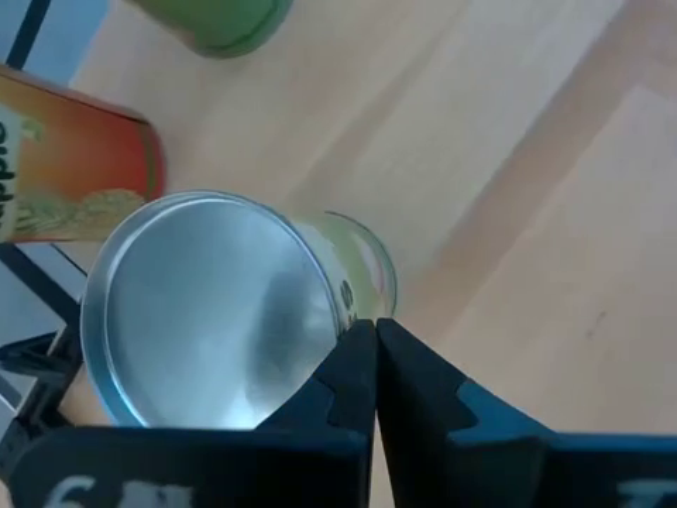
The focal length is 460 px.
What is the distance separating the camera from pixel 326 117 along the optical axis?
195 mm

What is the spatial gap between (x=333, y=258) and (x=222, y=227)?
3.0 cm

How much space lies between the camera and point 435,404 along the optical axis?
6.6 cm

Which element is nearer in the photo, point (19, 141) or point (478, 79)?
point (19, 141)

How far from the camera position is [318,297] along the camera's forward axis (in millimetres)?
117

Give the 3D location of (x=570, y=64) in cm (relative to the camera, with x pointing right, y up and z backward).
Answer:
(8.6, 7.0, -17.1)

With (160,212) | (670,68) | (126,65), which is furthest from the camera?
(670,68)

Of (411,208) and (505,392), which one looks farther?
(505,392)

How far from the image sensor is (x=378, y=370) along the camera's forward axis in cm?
8.6

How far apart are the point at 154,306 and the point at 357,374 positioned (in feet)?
0.24

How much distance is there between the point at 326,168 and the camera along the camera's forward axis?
0.643 ft

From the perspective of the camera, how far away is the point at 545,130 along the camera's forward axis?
0.31 meters

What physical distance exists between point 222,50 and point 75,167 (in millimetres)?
81

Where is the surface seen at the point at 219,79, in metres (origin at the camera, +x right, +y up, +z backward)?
(-0.054, 0.079, -0.207)

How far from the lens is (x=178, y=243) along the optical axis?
4.73 inches

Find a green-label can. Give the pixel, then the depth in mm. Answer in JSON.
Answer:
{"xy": [226, 318], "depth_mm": 123}

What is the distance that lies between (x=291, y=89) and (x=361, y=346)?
145 mm

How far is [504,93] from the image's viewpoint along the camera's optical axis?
177 millimetres
